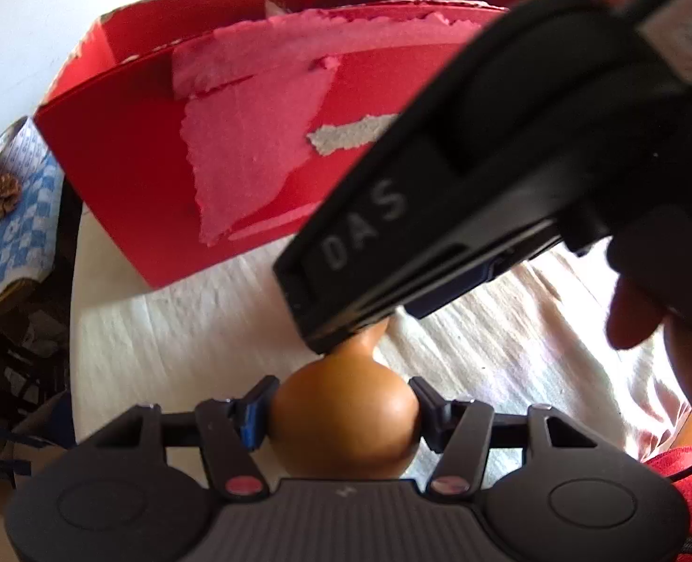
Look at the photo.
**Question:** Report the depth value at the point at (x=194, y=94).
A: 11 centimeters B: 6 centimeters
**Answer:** A

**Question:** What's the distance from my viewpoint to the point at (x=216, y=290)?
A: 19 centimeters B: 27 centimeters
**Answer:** A

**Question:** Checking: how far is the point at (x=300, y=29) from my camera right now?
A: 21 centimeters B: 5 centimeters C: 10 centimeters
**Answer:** C

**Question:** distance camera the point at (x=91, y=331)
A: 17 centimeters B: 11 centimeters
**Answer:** A

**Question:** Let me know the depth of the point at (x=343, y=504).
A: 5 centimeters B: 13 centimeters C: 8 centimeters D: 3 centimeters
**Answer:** A

